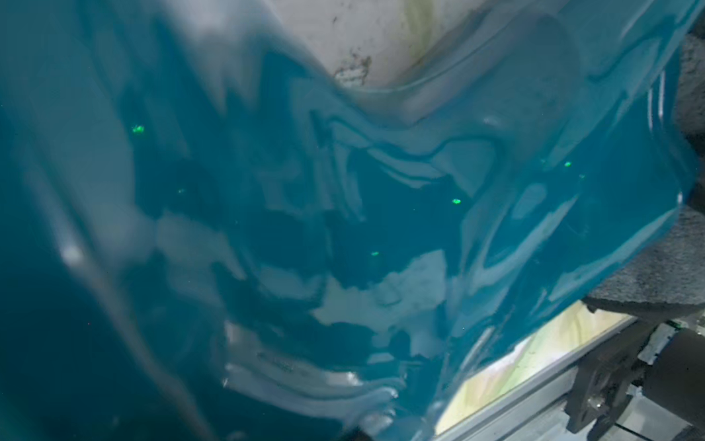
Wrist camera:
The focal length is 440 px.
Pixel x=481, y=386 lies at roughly 29.9 centimeters from the camera.
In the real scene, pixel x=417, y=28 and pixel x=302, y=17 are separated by 4.5 centimeters, point to point.
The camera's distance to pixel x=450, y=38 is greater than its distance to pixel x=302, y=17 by 3.8 centimeters.
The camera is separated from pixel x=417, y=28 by 15.3 centimeters.
